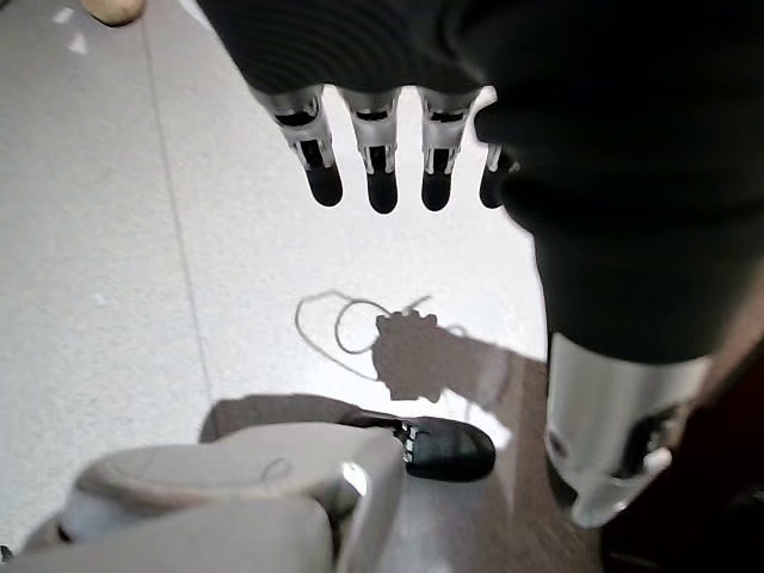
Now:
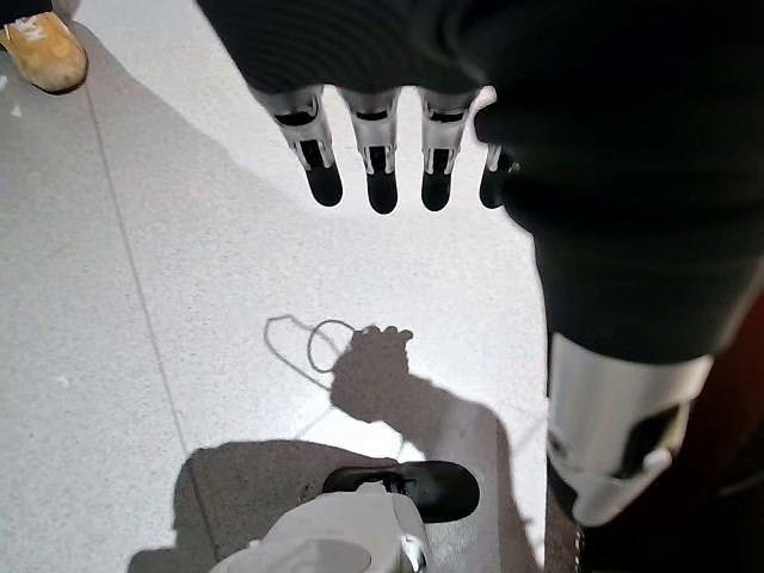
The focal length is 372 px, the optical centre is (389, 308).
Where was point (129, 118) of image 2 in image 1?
[180, 52]
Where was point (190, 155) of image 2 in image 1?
[235, 91]
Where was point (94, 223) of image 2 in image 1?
[139, 152]
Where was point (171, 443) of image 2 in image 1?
[193, 368]
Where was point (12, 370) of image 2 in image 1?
[54, 284]
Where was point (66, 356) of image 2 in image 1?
[103, 275]
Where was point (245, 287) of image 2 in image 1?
[276, 225]
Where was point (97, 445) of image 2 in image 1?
[125, 362]
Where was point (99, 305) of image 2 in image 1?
[138, 230]
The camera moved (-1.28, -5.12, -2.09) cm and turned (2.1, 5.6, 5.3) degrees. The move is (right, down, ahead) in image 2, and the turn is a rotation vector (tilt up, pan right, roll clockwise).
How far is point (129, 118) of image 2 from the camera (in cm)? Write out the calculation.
Same point in image 1: (180, 52)
Lens distortion: small
Without the rotation = (180, 52) rotated by (-2.1, -5.6, -5.3) degrees = (111, 78)
Disparity in y = 78 − 118 = -40 px
Pixels from centre = 78 − 308 = -230 px
Depth = (focal length × move down − pixels from centre × move ahead) ÷ disparity = (372 × (-5.12) − (-230) × (-2.09)) ÷ (-40) = (-1904.64 − 480.7) ÷ (-40) = -2385.34 ÷ (-40) = 59.6 cm
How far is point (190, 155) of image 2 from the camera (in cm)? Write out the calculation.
Same point in image 1: (235, 91)
Lens distortion: small
Without the rotation = (235, 91) rotated by (-2.1, -5.6, -5.3) degrees = (174, 116)
Disparity in y = 116 − 155 = -39 px
Pixels from centre = 116 − 308 = -192 px
Depth = (focal length × move down − pixels from centre × move ahead) ÷ disparity = (372 × (-5.12) − (-192) × (-2.09)) ÷ (-39) = (-1904.64 − 401.28) ÷ (-39) = -2305.92 ÷ (-39) = 59.1 cm
